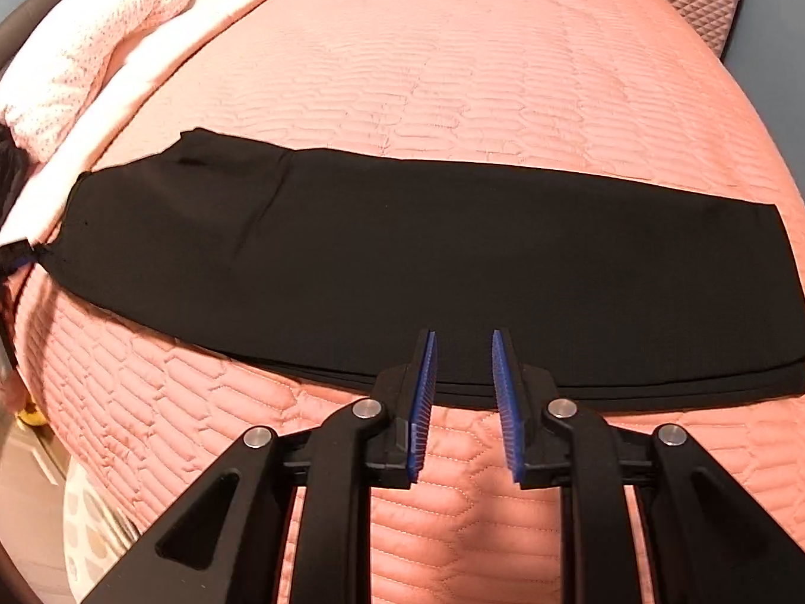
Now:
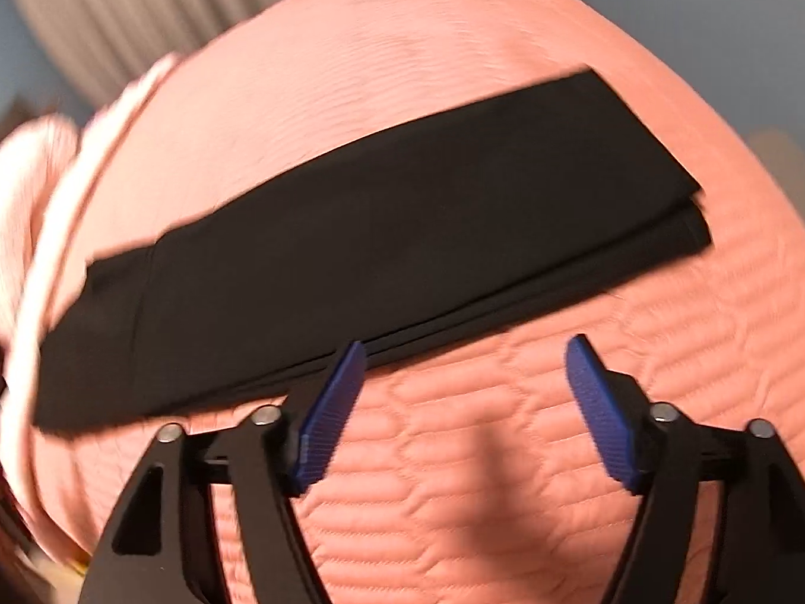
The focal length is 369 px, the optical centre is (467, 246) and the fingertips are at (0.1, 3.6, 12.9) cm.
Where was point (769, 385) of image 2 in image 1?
[802, 501]
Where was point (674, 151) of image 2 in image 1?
out of view
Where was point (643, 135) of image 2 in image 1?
[795, 288]
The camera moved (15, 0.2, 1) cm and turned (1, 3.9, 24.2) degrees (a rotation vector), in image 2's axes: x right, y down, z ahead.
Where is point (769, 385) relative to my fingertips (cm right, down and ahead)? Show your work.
Same point in image 1: (802, 501)
Lens distortion: too large to triangulate
Estimated depth ≈ 15.3 cm
Right of the camera ≈ 18.1 cm
Down from the camera ≈ 8.3 cm
From the fingertips = (right, down, depth) − fingertips = (18.1, 8.3, 15.3) − (0.1, 3.6, 12.9) = (18.0, 4.7, 2.4) cm
Between the fingers? no
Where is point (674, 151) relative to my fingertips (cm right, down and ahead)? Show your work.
Same point in image 1: out of view, so can't triangulate
Estimated depth ≈ 26.4 cm
Right of the camera ≈ 17.2 cm
Down from the camera ≈ -7.9 cm
From the fingertips = (right, down, depth) − fingertips = (17.2, -7.9, 26.4) − (0.1, 3.6, 12.9) = (17.1, -11.5, 13.5) cm
Between the fingers? no
